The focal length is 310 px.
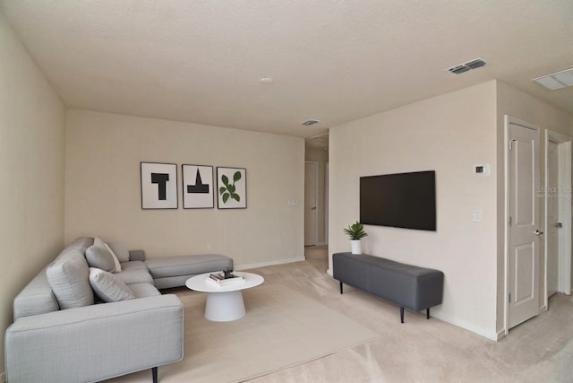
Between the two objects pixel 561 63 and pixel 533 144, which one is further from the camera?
pixel 533 144

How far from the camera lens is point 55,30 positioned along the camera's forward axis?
7.48ft

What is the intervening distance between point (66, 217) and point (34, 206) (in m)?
1.76

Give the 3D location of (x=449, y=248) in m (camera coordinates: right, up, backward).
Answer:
(1.86, -0.65, -3.50)

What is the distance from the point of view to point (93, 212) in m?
4.55

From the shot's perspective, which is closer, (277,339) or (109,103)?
(277,339)

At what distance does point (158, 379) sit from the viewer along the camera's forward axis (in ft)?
7.63

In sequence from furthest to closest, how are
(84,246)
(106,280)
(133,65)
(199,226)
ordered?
(199,226)
(84,246)
(133,65)
(106,280)

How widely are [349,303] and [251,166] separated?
123 inches

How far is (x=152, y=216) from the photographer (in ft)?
16.3

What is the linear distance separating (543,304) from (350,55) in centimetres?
375

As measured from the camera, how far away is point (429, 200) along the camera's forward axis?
3707 mm

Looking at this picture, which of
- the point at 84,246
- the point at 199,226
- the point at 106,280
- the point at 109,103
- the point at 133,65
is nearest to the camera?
the point at 106,280

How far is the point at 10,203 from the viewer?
7.36 ft

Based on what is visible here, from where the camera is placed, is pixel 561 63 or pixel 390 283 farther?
pixel 390 283

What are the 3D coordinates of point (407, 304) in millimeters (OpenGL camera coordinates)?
(1319, -1226, -3348)

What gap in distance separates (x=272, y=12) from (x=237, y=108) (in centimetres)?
240

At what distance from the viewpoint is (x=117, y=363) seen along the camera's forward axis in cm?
207

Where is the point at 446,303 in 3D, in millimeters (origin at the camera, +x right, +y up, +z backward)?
(1813, -1270, -3494)

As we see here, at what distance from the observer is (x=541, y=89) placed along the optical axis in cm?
336

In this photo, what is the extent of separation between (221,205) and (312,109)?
2.44 meters

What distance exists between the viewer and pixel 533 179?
11.5ft

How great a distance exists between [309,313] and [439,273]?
1.55 metres
